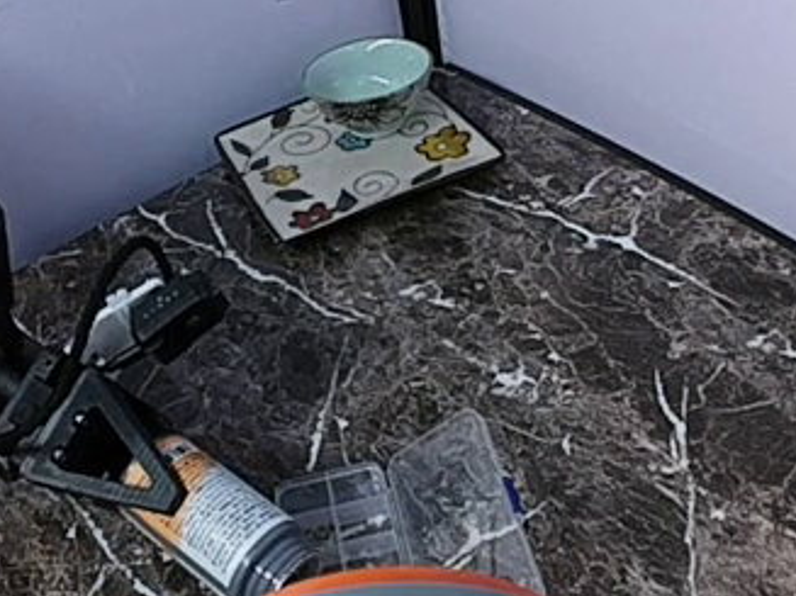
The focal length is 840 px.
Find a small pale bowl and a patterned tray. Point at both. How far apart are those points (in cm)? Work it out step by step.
Small pale bowl: pixel (371, 81), depth ≈ 76.5 cm
Patterned tray: pixel (310, 173), depth ≈ 72.9 cm
Gap across the image ≈ 10.8 cm
Depth gap = 76.5 − 72.9 = 3.6 cm
Distance = √(gap across the image² + depth gap²) = √(10.8² + 3.6²) = 11.4 cm
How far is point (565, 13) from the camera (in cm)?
71.3
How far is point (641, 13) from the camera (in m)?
0.637
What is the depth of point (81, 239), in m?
0.735
